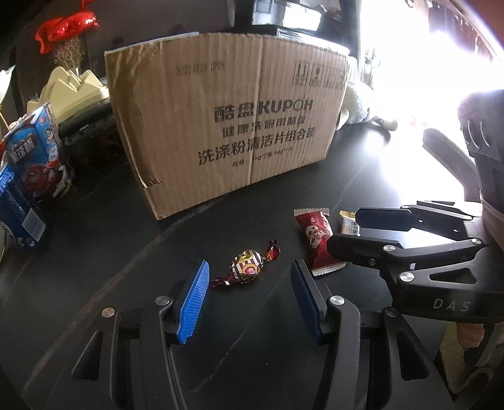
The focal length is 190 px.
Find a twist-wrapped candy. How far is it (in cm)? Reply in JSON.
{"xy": [245, 266], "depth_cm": 13.9}
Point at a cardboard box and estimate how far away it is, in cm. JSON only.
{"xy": [214, 114], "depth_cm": 12.6}
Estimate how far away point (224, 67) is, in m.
0.101
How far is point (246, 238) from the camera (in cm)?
17.4
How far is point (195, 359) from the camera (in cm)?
10.6
